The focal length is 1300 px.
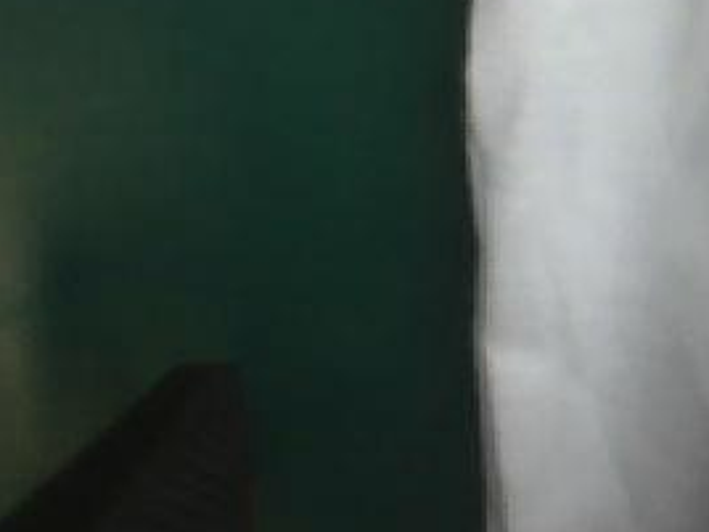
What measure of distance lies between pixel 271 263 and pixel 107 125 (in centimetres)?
2.0

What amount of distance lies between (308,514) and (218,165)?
3.5 cm

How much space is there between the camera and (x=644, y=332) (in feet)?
0.408

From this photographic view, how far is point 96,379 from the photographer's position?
0.130 m

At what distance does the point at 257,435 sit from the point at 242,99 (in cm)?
3.3

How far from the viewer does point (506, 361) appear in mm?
125

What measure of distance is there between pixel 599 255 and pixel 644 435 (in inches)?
0.73

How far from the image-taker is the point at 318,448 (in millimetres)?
130

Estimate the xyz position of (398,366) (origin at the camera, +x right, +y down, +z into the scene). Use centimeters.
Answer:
(0.4, 1.0, 12.7)

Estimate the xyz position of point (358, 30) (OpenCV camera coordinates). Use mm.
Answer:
(0, -22, 120)

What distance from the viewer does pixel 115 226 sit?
12.6cm

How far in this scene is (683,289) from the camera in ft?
0.401

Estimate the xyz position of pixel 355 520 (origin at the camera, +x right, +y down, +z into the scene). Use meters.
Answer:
(0.000, 0.024, 0.131)

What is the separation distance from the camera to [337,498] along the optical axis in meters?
0.131

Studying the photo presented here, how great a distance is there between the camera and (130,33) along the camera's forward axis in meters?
0.121

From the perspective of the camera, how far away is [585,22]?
0.381 ft

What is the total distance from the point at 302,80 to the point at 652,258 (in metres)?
0.037
